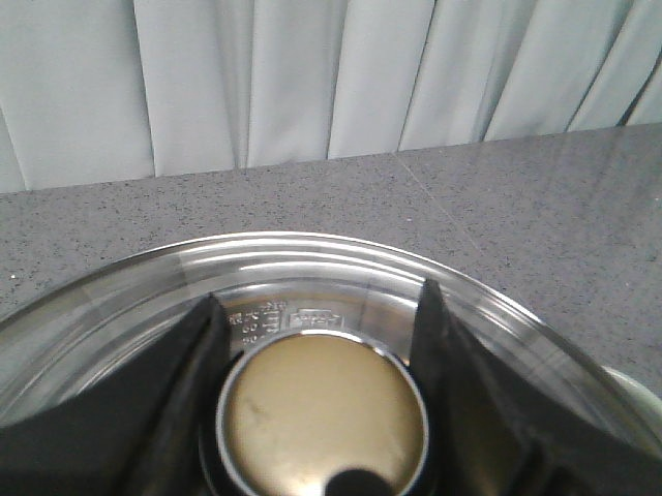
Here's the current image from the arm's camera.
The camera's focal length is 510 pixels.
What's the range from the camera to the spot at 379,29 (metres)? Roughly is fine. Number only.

0.50

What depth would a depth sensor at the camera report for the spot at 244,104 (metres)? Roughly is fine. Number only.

0.50

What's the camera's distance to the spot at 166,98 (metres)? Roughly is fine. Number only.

0.46

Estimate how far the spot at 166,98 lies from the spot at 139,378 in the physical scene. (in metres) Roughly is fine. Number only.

0.42

